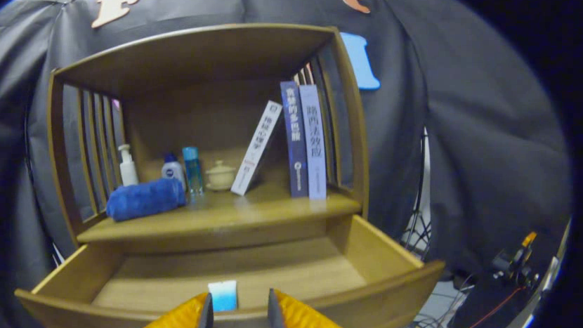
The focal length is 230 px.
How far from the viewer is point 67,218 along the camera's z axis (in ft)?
0.801

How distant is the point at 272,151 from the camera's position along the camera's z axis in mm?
664

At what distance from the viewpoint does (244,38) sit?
37.8cm

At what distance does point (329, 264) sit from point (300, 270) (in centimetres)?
5.5

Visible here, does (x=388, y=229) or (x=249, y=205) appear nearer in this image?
(x=249, y=205)

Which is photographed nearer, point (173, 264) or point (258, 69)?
point (173, 264)

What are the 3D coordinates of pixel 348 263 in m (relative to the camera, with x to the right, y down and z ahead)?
(0.111, 0.196, 0.371)

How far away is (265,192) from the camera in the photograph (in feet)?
1.728

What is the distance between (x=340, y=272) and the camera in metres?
0.344

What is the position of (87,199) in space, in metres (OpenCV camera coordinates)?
(-0.658, 0.100, 0.525)

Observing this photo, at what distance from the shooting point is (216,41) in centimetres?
36.8

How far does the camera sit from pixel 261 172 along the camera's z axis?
66.2 cm

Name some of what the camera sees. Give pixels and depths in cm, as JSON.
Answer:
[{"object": "white pump bottle", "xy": [128, 166], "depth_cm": 49.2}, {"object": "rolled blue towel", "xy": [145, 199], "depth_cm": 37.2}, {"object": "cream lidded cup", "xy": [220, 175], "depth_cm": 54.7}, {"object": "wooden drawer", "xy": [390, 296], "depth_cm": 16.9}]

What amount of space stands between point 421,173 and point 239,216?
35.33 inches

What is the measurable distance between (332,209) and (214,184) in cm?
31.5

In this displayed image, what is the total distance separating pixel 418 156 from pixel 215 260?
929 mm

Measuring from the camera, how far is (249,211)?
0.390 m

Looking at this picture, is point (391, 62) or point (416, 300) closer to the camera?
point (416, 300)
